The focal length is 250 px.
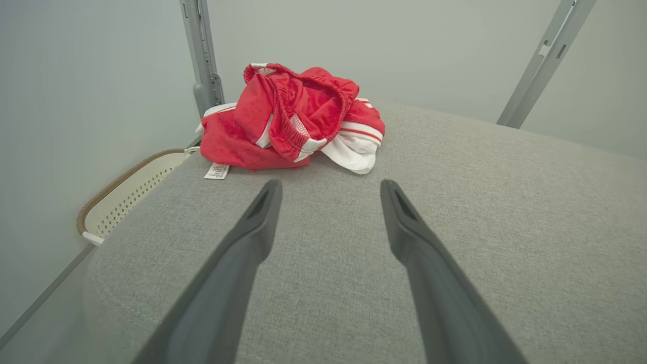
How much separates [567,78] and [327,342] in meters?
0.90

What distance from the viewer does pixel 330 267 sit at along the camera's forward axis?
21.9cm

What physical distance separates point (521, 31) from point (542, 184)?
52.6 centimetres

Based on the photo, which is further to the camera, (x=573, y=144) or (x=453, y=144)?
(x=573, y=144)

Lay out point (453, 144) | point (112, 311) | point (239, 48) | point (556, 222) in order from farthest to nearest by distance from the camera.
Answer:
point (239, 48) → point (453, 144) → point (556, 222) → point (112, 311)

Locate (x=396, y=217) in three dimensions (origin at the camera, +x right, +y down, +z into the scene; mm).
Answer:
(25, 15, 84)

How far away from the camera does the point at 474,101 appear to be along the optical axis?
2.417ft

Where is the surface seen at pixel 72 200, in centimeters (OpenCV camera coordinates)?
(-47.6, 4.9, 44.7)

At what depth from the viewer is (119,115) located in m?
0.52

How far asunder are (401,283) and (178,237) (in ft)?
0.69

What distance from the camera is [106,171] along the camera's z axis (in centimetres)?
51.4

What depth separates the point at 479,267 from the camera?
225mm

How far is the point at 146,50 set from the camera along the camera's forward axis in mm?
563

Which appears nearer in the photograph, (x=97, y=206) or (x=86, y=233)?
(x=86, y=233)

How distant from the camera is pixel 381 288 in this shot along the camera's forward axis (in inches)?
8.23

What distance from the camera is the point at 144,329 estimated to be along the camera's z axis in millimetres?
193

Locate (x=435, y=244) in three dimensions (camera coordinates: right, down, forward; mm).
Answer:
(33, 21, 73)

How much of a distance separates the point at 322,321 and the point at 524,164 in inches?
14.23

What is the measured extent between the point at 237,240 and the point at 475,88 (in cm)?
84.3

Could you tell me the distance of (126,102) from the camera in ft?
1.75

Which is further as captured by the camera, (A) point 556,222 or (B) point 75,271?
(B) point 75,271

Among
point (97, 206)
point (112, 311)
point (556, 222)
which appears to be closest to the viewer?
point (112, 311)

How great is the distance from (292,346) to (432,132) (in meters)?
0.36
